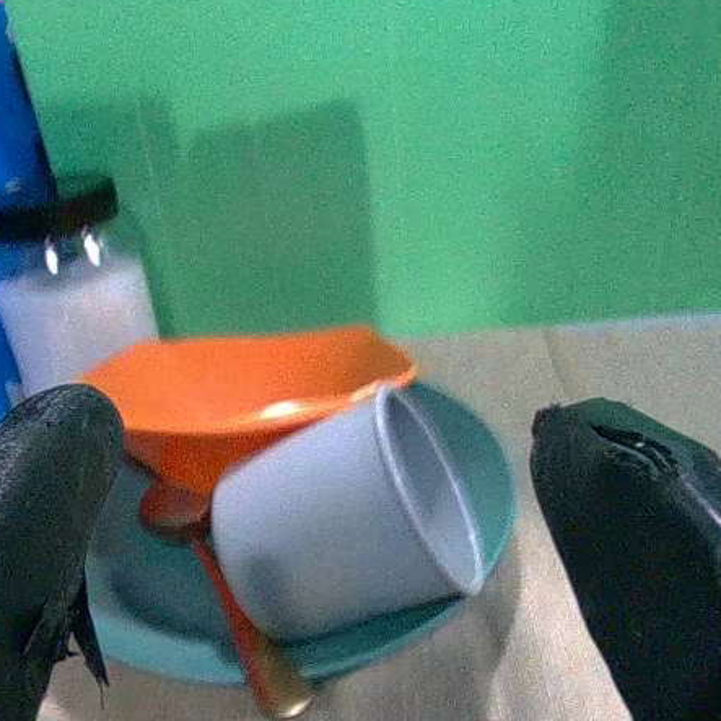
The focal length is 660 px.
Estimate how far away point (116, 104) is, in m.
0.460
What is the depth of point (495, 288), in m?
0.495
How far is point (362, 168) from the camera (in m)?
0.464
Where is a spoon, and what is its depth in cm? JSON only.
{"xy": [173, 513], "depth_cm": 31.4}
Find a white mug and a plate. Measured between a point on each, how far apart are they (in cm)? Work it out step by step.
White mug: at (342, 526), depth ≈ 21.8 cm
Plate: at (158, 616), depth ≈ 27.4 cm
Gap across the image ≈ 8.6 cm
Depth gap = 27.4 − 21.8 = 5.6 cm
Total distance = √(gap across the image² + depth gap²) = √(8.6² + 5.6²) = 10.3 cm
